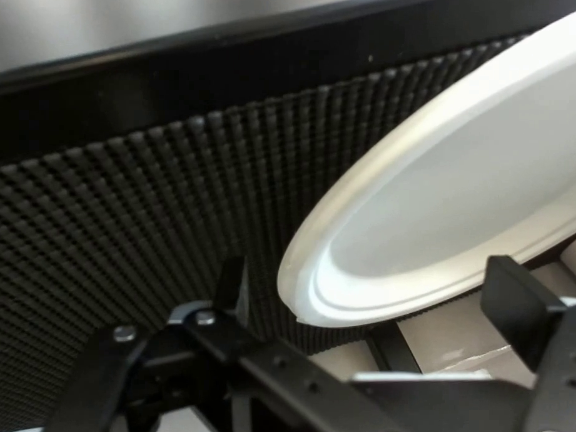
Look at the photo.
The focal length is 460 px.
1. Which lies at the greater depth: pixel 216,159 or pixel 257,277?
pixel 257,277
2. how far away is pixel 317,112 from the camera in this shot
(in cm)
14
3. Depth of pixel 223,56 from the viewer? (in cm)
11
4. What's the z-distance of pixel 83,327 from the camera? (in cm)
20
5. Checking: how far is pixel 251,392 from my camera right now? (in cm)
9
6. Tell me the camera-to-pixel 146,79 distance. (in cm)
11
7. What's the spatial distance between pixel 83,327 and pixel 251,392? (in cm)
14
